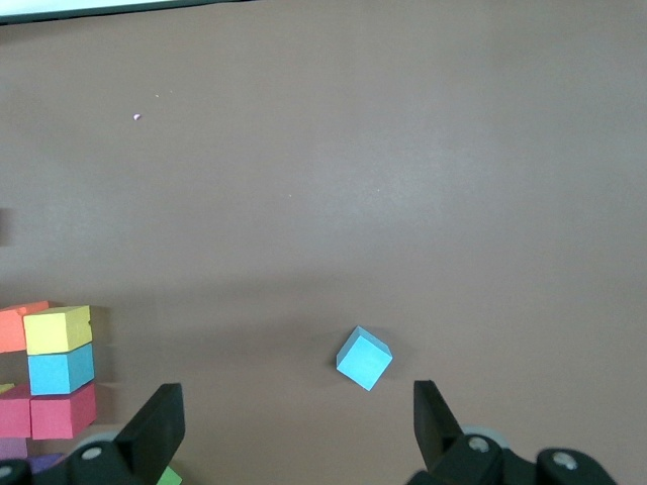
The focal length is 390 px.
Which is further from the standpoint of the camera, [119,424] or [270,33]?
[119,424]

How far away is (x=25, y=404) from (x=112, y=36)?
1.881 feet

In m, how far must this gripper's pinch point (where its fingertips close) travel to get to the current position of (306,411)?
0.512

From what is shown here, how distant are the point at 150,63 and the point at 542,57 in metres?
0.605

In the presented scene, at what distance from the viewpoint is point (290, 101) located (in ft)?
1.982

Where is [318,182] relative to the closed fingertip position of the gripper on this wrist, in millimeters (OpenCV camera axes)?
(0, -156, 446)

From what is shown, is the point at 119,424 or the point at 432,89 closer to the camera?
the point at 432,89

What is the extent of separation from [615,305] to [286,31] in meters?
0.667

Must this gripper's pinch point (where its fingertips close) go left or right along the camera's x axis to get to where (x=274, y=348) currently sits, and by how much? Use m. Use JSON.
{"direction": "left", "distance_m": 0.071}

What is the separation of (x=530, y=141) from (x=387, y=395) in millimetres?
455

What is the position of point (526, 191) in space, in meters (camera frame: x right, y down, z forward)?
(0.310, -0.082, 0.603)

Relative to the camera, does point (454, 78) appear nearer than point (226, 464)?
Yes

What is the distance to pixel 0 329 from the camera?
0.571 metres

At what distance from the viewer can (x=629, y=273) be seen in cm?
60.5

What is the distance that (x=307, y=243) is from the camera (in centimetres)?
61.5

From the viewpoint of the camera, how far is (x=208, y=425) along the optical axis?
0.634 meters

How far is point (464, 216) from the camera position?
607 mm

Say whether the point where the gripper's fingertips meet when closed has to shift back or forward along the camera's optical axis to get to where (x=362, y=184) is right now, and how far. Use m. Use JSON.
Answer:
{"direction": "forward", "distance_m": 0.444}

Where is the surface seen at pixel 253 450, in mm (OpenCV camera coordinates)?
(-119, 337, 635)

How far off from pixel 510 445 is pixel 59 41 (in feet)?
3.145

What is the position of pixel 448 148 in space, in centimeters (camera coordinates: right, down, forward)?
(18.9, -14.8, 60.2)

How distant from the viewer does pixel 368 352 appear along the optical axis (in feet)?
1.842

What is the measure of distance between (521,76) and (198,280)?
593mm

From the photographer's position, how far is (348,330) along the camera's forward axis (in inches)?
24.44

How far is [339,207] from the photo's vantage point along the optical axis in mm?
611
